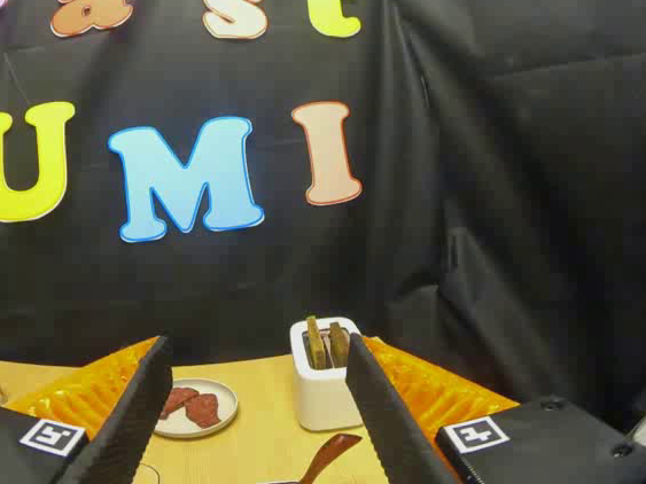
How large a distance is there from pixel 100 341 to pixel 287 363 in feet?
1.59

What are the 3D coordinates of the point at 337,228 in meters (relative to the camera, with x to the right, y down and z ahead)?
(0.042, -0.040, 1.017)

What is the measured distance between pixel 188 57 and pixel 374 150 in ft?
1.95

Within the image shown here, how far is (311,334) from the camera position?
590 mm

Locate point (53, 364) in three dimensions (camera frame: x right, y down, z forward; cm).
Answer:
(-69.5, 41.7, 75.1)

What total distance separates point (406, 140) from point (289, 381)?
2.656 ft

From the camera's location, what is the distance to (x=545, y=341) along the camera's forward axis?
0.83 m

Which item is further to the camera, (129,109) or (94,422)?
(129,109)

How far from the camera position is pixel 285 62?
88.4 centimetres

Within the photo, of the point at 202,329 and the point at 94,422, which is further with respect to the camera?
the point at 202,329

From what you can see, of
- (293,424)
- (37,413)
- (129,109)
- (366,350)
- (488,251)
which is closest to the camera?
(37,413)

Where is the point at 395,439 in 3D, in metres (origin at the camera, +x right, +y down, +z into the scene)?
(0.024, 0.066, 0.092)

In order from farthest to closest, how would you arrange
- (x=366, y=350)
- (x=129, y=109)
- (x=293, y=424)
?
(x=129, y=109), (x=293, y=424), (x=366, y=350)

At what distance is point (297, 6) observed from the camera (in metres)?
0.87

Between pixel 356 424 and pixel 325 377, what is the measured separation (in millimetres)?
146

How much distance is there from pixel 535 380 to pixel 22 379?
132.1cm

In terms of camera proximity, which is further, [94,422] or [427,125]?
[427,125]

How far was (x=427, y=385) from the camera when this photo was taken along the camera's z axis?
11.0 centimetres

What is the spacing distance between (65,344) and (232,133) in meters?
0.78

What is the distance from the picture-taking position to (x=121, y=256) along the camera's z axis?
0.80 meters

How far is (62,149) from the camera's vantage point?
2.273 feet

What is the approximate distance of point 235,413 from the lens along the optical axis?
0.62 meters

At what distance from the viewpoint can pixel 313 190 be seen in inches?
38.20
